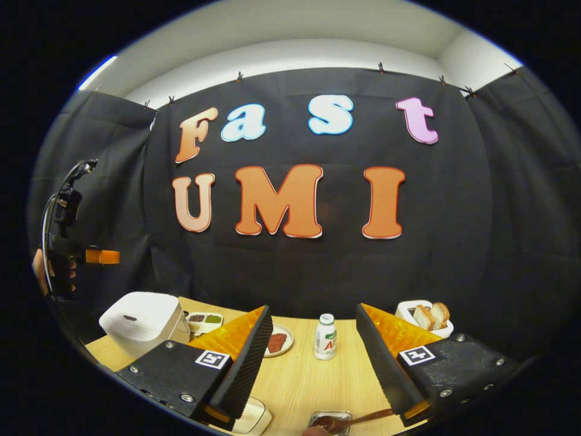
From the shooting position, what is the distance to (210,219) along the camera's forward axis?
32.90 inches

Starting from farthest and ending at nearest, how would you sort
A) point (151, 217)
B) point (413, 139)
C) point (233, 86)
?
point (151, 217)
point (233, 86)
point (413, 139)

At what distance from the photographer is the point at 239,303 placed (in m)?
0.88

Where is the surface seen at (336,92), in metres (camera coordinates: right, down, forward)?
(0.190, -0.660, 0.702)

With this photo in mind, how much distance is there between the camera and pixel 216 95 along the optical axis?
30.59 inches

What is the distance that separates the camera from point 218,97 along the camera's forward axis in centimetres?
77.6

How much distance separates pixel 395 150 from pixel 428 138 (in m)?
0.20

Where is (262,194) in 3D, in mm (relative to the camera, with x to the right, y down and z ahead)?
(-117, -109, 793)

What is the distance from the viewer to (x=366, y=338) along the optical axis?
0.331 ft

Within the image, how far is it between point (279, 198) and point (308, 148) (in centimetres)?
26.3

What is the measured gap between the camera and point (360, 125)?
70.3cm

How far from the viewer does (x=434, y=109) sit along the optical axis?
0.62 m

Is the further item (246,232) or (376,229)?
(246,232)

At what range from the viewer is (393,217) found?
0.70 m

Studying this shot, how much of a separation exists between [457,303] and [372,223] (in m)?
0.67

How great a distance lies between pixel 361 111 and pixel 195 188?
84.7cm

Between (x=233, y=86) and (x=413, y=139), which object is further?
(x=233, y=86)

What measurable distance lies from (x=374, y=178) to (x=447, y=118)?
1.972ft

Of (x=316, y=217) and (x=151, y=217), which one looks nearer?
(x=316, y=217)

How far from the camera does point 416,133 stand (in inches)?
25.80

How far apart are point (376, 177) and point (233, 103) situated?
30.60 inches

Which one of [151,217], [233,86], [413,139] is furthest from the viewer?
[151,217]

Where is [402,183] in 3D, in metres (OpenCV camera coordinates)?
(0.448, -0.162, 0.683)
